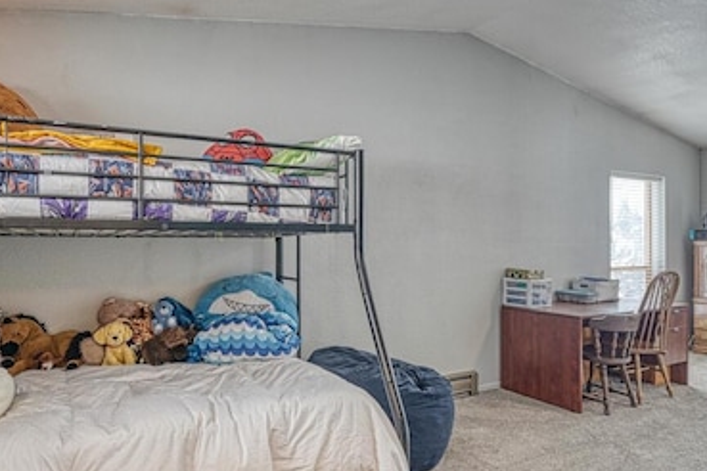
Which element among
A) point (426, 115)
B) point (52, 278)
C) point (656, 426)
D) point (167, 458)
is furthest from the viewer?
point (426, 115)

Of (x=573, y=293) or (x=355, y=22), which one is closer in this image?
(x=355, y=22)

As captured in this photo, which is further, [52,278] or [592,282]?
[592,282]

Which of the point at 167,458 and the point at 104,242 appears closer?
the point at 167,458

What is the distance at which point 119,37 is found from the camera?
3006 millimetres

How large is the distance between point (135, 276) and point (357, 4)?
2.05 m

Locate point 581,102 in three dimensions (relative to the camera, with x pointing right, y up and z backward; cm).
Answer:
(206, 119, -499)

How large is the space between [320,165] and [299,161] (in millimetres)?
99

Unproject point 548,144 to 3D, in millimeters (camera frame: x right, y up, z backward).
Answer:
(1682, 774, -4725)

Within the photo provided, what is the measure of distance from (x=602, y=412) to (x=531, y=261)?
1.37m

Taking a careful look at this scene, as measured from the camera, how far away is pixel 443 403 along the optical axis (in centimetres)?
246

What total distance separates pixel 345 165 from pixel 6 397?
1.52 metres

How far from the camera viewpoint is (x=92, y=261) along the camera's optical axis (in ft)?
9.36

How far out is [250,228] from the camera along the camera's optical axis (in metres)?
2.06

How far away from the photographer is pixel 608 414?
361 cm

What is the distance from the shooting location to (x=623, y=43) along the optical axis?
4.01 m

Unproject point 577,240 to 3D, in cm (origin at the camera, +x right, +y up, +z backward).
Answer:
(203, -5, -491)

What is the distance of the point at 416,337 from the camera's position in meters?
3.93

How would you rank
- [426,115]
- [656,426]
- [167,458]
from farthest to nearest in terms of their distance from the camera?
[426,115] > [656,426] > [167,458]

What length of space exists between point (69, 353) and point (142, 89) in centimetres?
149

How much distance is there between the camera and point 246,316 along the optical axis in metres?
2.75

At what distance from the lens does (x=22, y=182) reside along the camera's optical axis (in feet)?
5.55

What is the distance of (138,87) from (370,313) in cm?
193
